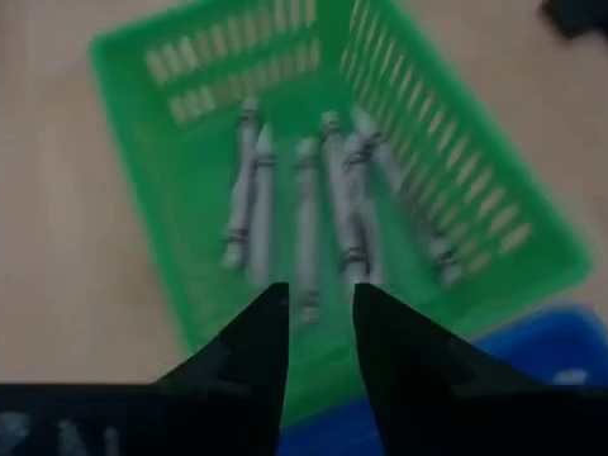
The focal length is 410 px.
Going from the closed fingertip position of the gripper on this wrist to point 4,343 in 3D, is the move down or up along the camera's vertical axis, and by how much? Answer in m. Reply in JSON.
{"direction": "down", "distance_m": 0.029}

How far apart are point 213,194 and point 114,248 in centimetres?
5.1

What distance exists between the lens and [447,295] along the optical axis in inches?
6.46

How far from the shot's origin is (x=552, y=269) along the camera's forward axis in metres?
0.119

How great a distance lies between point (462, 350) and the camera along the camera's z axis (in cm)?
7.0

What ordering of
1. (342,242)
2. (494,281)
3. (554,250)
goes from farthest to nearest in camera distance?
1. (342,242)
2. (494,281)
3. (554,250)

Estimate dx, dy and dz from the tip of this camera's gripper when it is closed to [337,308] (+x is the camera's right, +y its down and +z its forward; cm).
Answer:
(0.7, 1.2, 5.6)

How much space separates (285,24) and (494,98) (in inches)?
4.16

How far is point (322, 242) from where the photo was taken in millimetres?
176

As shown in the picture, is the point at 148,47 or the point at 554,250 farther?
the point at 148,47

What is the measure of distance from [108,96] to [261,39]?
0.227 ft

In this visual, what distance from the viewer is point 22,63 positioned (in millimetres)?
226

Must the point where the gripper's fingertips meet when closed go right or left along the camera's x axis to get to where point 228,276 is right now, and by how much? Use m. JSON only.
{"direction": "left", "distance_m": 0.038}

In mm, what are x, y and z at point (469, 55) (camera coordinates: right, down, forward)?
(84, -88, 210)

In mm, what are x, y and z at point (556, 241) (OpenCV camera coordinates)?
(71, 4, 117)

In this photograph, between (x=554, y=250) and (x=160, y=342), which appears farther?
(x=160, y=342)

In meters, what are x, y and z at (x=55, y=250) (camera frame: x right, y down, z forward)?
(-0.114, 0.010, 0.183)

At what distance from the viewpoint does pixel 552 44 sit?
0.689 ft

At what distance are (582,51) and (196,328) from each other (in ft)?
0.738

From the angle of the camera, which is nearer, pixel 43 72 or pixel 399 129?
pixel 399 129

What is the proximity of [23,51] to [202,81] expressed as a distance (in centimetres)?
13.4

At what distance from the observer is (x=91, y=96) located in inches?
8.44

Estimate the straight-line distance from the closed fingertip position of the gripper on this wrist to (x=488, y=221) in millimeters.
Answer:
68

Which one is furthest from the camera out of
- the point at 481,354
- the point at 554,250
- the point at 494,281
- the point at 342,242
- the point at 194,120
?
the point at 194,120

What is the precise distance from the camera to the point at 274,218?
0.181 metres

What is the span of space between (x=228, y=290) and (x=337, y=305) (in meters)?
0.045

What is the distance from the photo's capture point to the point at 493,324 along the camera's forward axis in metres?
0.110
